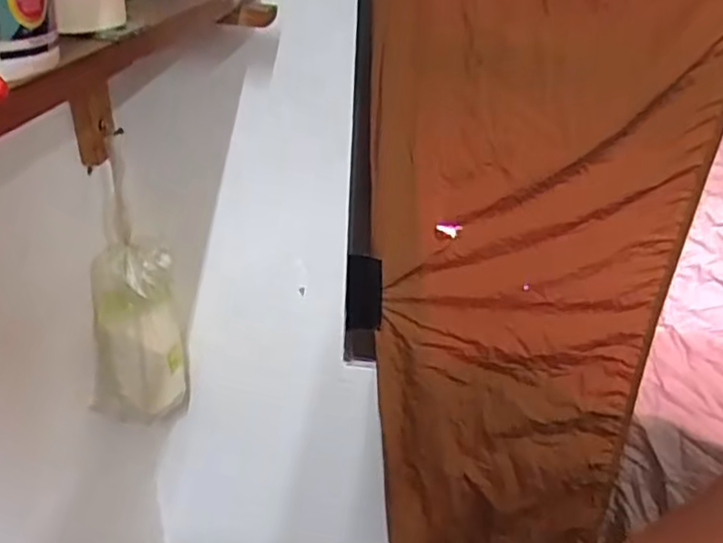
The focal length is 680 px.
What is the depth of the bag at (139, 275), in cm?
83.5
